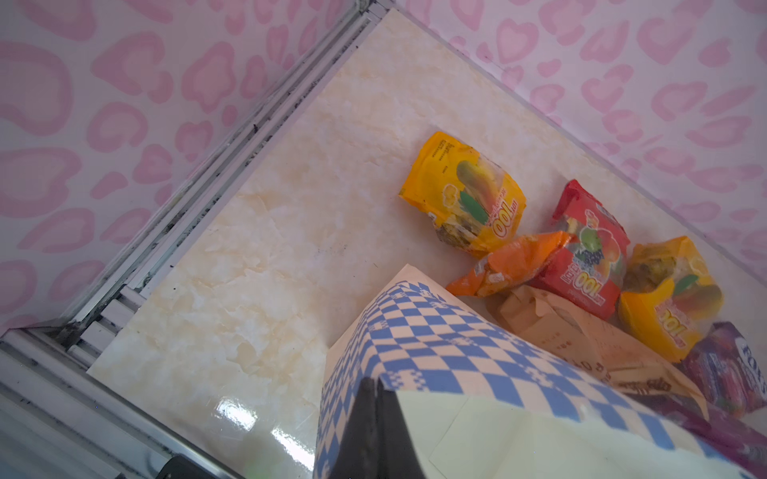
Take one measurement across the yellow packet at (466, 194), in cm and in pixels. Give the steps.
Physical span ≈ 13.7 cm
Edges: (437, 235), (490, 161)
Apparent span = sqrt((490 - 437)^2 + (235 - 161)^2) = 91 px
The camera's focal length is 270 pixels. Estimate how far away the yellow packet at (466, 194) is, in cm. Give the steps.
Distance from the camera = focal length * physical span / apparent span = 270 * 13.7 / 91 = 40.6 cm
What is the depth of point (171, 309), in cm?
33.6
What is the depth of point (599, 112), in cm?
51.0
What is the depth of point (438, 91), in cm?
49.8
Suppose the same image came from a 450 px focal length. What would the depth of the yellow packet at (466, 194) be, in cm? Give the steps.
Distance from the camera = focal length * physical span / apparent span = 450 * 13.7 / 91 = 67.7 cm
